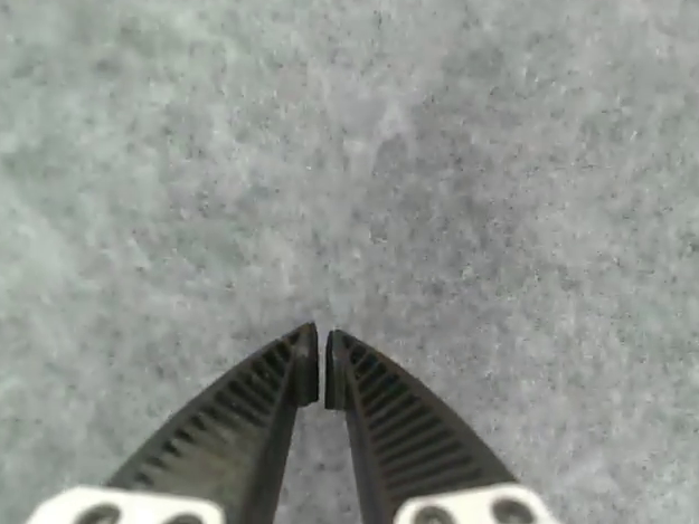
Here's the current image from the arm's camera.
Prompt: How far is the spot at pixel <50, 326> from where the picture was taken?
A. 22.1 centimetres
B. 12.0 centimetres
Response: B

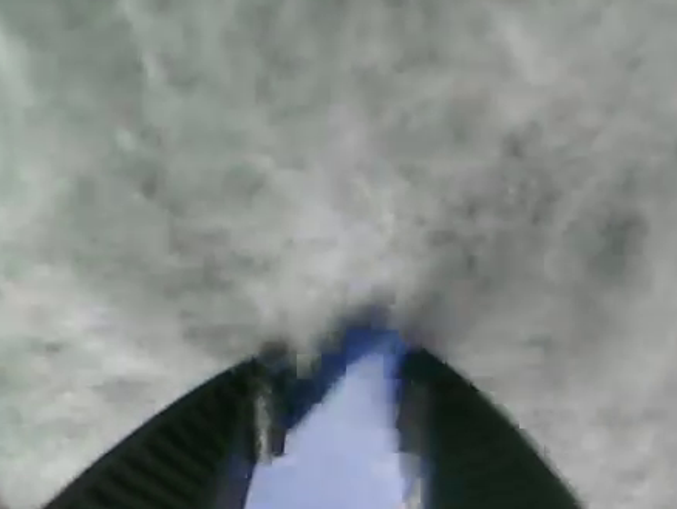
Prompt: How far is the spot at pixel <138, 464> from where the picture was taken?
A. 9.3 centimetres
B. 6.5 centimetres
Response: A

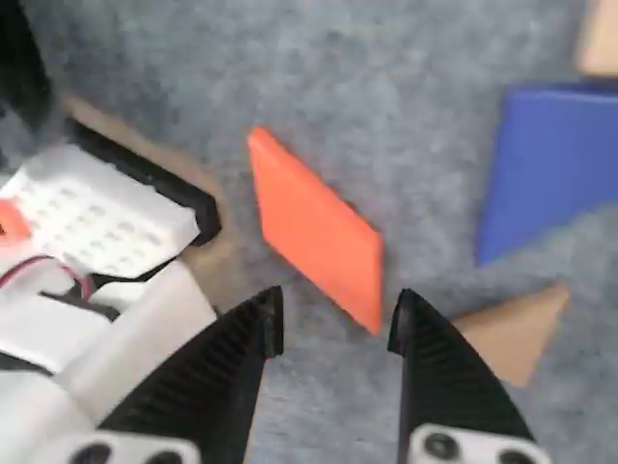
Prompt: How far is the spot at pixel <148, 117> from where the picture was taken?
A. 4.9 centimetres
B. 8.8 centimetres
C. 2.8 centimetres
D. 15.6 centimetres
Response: D

